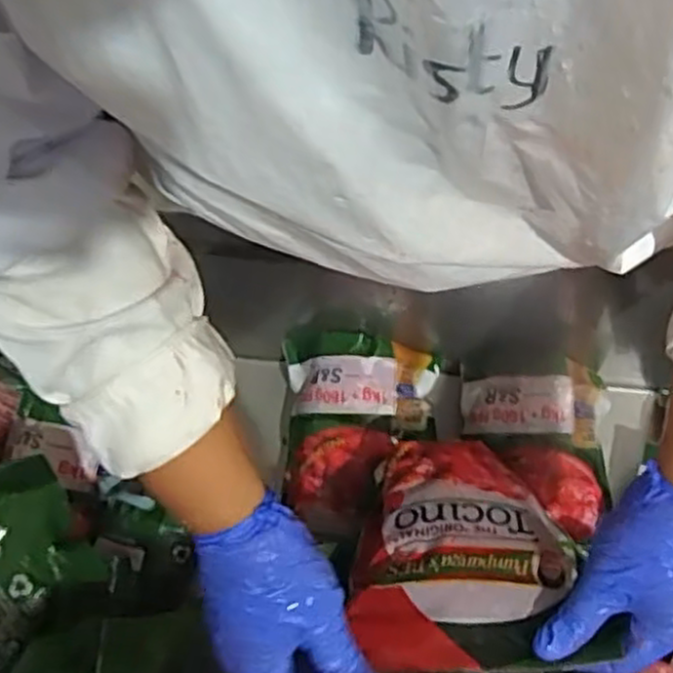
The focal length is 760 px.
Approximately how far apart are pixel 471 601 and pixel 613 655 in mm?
84

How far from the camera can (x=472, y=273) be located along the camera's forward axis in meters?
0.364

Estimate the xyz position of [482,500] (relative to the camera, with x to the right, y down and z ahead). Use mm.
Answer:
(96, 107, 477)

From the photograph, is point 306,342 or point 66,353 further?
point 306,342

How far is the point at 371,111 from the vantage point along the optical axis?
0.869 feet

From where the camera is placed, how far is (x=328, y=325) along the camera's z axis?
25.31 inches

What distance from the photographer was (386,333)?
0.632 m

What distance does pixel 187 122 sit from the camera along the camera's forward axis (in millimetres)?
255

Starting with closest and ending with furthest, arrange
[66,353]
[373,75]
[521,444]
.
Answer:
[373,75]
[66,353]
[521,444]

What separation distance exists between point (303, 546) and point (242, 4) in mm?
255

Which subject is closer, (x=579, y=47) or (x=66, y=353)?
(x=579, y=47)

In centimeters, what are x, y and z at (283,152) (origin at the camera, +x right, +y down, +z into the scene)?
(-1.5, -5.9, 25.9)

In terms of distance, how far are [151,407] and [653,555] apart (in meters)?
0.258

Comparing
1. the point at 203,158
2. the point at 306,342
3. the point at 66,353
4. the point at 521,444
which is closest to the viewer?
the point at 203,158

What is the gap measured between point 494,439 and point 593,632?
0.230 meters

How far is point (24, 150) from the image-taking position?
1.010 ft

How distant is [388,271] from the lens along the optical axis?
35.7cm

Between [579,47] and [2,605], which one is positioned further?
[2,605]

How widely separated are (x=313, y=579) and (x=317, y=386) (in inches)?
10.00

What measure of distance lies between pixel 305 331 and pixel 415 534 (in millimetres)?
244

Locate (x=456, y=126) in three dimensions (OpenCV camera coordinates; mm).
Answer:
(40, -66, 246)

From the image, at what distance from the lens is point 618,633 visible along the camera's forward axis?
39.0 centimetres

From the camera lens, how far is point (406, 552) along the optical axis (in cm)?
45.5
